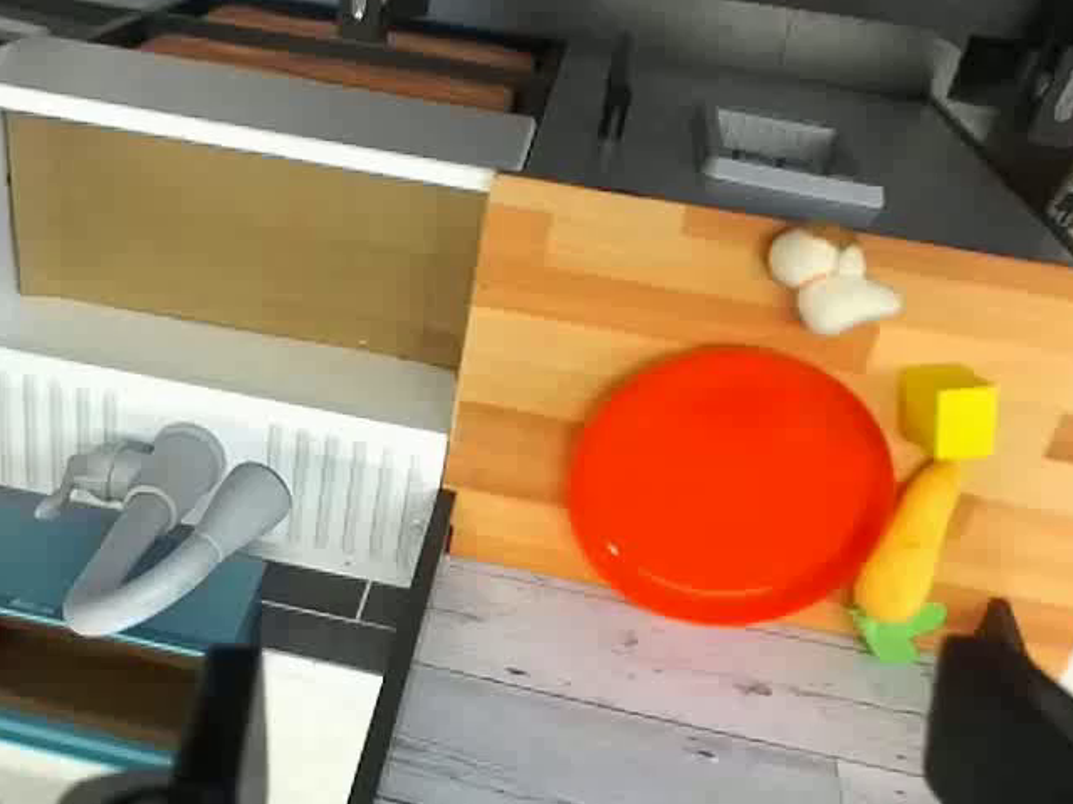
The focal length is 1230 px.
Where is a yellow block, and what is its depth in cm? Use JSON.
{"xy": [944, 395], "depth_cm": 66.4}
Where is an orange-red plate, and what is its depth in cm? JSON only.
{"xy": [727, 479], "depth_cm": 73.3}
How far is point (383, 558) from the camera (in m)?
0.81
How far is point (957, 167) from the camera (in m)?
0.90
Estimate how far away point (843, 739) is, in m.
0.71
